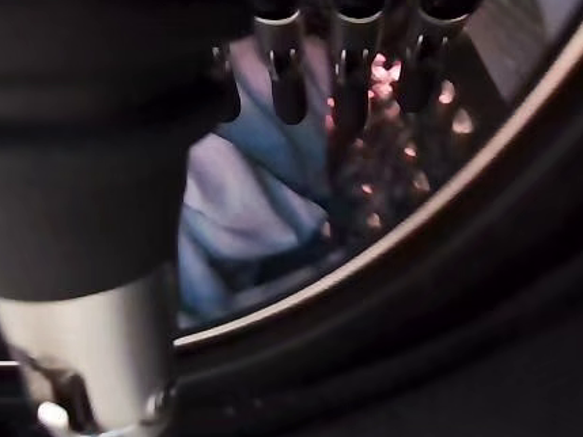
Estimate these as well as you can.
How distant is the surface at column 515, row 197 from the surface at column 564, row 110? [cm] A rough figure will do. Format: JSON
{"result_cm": 3}
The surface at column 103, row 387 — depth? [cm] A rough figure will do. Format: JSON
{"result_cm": 8}
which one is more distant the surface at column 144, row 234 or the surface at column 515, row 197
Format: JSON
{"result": "surface at column 515, row 197"}
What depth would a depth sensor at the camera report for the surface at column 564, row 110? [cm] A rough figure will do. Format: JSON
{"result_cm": 12}
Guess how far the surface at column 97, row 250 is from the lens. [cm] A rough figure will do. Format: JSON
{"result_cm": 6}
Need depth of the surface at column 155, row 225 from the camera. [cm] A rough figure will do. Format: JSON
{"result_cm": 7}
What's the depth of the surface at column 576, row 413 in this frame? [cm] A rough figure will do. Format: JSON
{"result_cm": 14}
